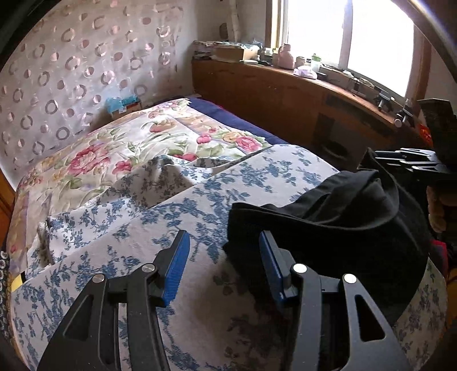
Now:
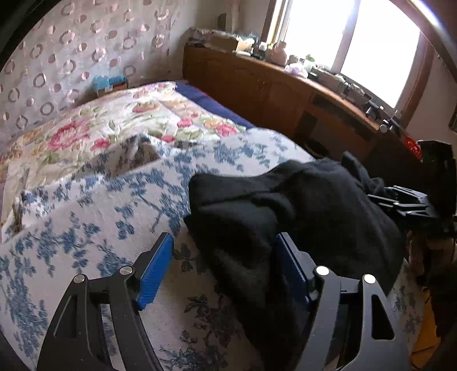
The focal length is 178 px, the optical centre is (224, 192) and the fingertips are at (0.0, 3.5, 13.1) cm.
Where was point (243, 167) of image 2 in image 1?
[272, 188]
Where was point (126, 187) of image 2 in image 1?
[161, 219]
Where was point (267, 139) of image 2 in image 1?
[290, 154]
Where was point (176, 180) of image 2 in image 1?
[209, 208]
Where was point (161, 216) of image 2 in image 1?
[199, 245]
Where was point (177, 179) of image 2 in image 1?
[210, 206]
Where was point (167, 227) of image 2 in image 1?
[206, 255]
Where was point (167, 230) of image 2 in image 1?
[206, 258]
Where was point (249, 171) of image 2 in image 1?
[278, 192]
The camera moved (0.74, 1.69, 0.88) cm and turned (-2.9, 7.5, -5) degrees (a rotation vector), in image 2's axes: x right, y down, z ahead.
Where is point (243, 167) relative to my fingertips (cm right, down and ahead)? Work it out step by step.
Match in image 1: (272, 188)
Lens distortion: small
Without the rotation = (272, 188) rotated by (2.9, -7.5, 5) degrees = (248, 182)
Parallax in y = 182 - 167 = 15 px
Pixels from centre = 182 - 192 = -10 px
Depth = (focal length * move down - pixels from centre * move ahead) / parallax = (178 * 1.69 - (-10) * 0.88) / 15 = (300.82 - (-8.8)) / 15 = 309.62 / 15 = 20.6 cm
Right of the camera = (x - centre x) * depth / focal length = (243 - 224) * 20.6 / 178 = 2.2 cm
Down from the camera = (y - centre y) * depth / focal length = (167 - 192) * 20.6 / 178 = -2.9 cm
From the fingertips = (right, down, depth) - fingertips = (2.2, -2.9, 20.6) - (0.0, 3.5, 13.1) = (2.2, -6.4, 7.5) cm
Would the fingertips close on that exact spot? no
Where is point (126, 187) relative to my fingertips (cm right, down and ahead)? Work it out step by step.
Match in image 1: (161, 219)
Lens distortion: too large to triangulate
Depth: about 15.7 cm
Right of the camera: about -9.7 cm
Down from the camera: about -0.4 cm
From the fingertips = (right, down, depth) - fingertips = (-9.7, -0.4, 15.7) - (0.0, 3.5, 13.1) = (-9.7, -3.9, 2.6) cm
Would the fingertips close on that exact spot? no
